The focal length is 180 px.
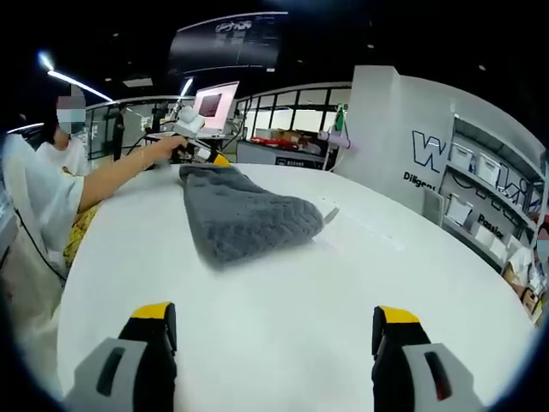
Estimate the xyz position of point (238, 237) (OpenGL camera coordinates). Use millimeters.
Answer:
(-42, -19, -205)

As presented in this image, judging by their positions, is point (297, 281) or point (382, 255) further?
point (382, 255)

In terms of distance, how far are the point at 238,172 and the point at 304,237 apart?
1.024 feet

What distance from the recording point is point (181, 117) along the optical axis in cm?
34.1

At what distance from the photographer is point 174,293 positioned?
6.15 inches

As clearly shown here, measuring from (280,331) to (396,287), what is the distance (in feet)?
0.654

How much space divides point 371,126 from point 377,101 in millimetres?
433

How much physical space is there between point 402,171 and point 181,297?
106.58 inches

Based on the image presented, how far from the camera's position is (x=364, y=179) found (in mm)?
2404

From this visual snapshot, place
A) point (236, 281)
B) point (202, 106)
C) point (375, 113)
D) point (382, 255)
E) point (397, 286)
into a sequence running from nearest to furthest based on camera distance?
point (236, 281) < point (397, 286) < point (382, 255) < point (202, 106) < point (375, 113)

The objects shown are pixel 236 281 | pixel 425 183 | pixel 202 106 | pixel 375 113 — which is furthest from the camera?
pixel 375 113

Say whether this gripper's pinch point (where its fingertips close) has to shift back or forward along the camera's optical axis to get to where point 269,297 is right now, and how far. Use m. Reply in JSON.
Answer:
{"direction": "forward", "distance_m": 0.055}

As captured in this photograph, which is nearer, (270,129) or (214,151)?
(214,151)

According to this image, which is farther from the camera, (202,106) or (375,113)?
(375,113)

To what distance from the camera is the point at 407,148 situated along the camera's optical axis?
1838 mm

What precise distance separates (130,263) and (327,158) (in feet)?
8.611

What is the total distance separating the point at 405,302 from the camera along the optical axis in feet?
0.623

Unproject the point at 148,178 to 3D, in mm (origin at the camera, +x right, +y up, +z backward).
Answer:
(-392, 130, -448)

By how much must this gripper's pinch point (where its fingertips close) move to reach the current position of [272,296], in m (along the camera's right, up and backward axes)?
(-0.014, -0.027, -0.056)

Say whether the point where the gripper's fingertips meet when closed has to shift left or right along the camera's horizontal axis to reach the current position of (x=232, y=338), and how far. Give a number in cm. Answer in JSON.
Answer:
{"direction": "left", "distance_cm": 4.8}

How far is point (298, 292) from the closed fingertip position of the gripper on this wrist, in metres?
0.075

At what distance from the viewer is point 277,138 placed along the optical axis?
7.809 feet

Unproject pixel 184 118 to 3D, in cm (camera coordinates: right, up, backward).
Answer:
(-22.2, 24.8, -34.5)

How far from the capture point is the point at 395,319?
0.236 ft

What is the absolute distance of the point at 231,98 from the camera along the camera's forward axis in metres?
0.579

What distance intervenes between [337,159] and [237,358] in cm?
292.4

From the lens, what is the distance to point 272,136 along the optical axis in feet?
8.033
